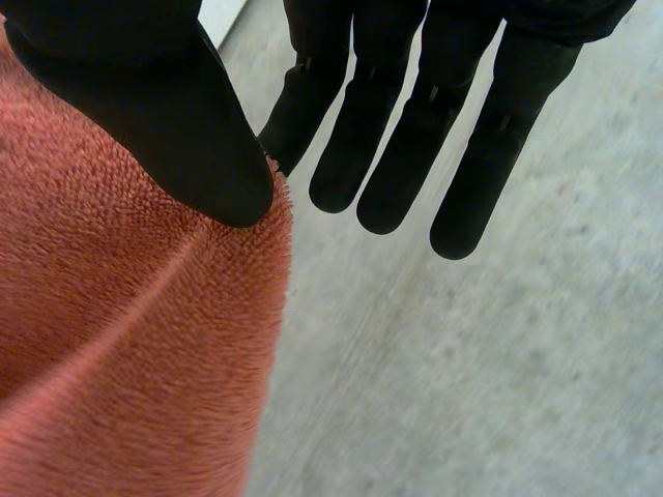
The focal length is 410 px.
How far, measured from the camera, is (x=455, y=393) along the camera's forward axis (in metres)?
0.52

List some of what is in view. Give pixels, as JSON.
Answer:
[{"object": "towel", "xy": [113, 352]}]

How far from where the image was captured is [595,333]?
0.48 metres

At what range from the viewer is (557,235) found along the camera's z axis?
0.53 m

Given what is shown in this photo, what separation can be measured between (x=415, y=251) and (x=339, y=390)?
0.748 feet

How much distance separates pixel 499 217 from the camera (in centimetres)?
56.0

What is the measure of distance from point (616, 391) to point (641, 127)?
334 millimetres

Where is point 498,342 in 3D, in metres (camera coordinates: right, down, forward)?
(0.219, 0.124, 0.520)

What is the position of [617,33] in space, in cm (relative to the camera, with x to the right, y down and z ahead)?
(40.4, -29.5, 56.4)

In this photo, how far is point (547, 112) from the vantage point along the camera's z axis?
573 mm

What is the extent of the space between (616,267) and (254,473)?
0.56 meters

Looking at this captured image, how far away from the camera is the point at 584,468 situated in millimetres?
454

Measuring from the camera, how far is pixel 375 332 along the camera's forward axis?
582 mm

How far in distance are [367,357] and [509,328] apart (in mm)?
193

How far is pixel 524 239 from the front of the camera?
0.54m
